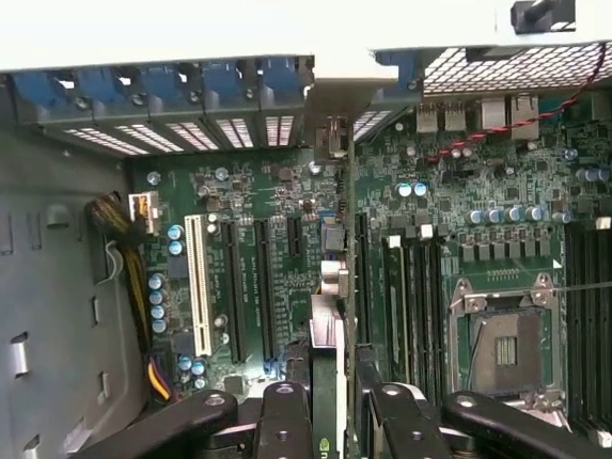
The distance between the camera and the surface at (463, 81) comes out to 0.211 metres.
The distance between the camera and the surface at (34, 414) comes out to 0.151 metres.
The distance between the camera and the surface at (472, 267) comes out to 0.276 metres.
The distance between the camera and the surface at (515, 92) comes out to 0.237 metres.
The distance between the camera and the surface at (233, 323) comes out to 0.262 metres.
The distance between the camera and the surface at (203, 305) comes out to 0.252 metres.
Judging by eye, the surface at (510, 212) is 0.268 metres from the camera.
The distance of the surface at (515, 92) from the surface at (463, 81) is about 0.047 metres.
